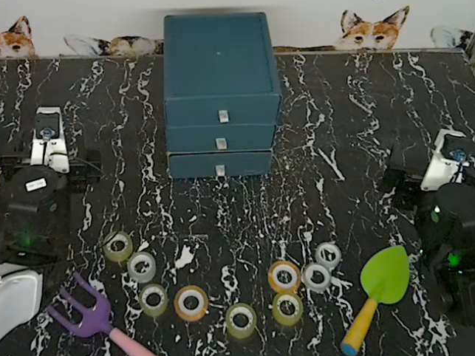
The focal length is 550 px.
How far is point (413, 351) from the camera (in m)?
0.840
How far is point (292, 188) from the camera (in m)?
1.023
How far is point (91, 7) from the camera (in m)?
1.162
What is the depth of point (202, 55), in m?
0.933
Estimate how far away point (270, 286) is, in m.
0.903
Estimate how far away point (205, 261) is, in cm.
93.0
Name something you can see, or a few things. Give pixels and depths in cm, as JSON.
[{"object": "green toy shovel", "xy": [385, 278], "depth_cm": 91.4}, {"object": "purple toy garden fork", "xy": [94, 320], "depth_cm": 86.7}]
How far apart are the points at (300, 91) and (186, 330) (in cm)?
55.2
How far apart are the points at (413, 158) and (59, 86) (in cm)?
74.2
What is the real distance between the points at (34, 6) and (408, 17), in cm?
81.4
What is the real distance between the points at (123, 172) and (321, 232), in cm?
38.0
